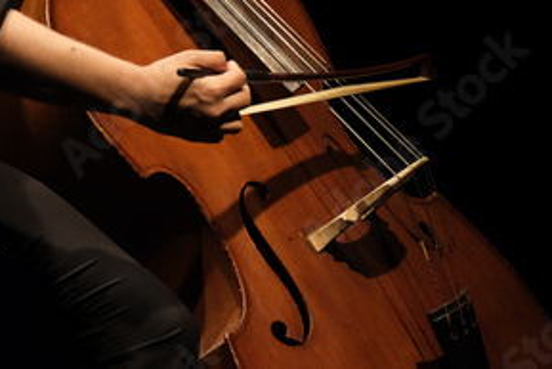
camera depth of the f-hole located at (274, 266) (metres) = 1.193
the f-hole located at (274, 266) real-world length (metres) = 0.173
